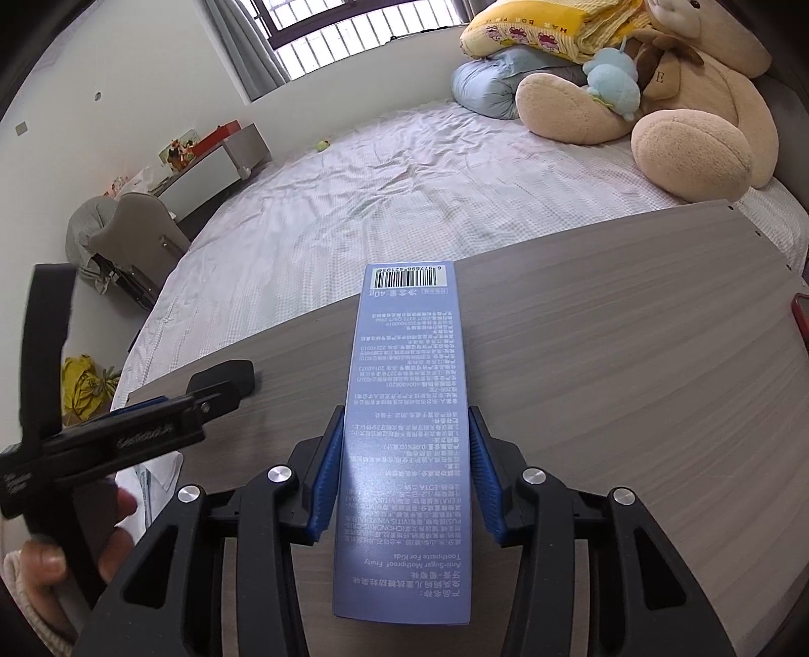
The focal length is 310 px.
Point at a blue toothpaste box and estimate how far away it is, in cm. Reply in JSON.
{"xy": [403, 544], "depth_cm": 8.2}
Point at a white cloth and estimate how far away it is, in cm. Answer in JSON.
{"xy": [442, 181], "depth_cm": 54.1}
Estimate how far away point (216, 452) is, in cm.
19.1
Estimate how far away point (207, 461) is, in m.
0.189
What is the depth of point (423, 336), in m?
0.123
